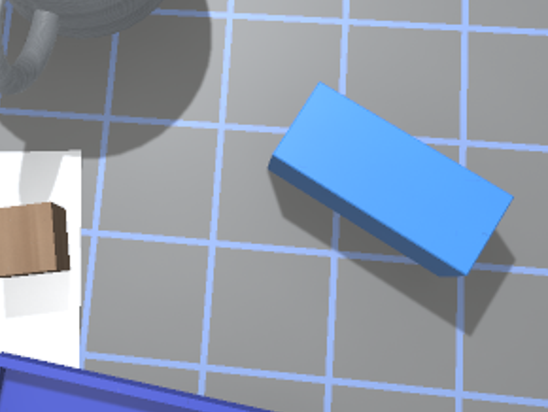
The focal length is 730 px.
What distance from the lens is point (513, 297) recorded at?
27.7cm

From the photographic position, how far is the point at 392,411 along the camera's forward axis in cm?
27.1

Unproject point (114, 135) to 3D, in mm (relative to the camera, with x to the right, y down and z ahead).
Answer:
(-61, -27, 274)

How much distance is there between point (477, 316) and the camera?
0.276 metres

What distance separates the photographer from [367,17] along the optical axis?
0.934 feet

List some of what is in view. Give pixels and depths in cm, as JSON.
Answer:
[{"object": "block", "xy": [390, 184], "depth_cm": 24.6}]

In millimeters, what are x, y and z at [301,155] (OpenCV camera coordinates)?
(8, -17, 245)

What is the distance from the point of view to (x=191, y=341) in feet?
0.880

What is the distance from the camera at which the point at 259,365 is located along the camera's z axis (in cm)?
26.9

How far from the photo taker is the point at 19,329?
0.264m

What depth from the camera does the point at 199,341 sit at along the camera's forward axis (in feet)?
0.880
